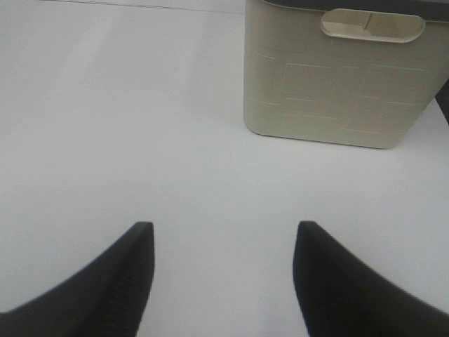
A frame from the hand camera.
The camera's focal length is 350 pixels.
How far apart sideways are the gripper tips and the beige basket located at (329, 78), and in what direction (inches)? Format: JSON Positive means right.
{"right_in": 4.7}
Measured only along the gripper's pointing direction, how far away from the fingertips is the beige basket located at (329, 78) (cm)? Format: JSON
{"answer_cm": 28.0}
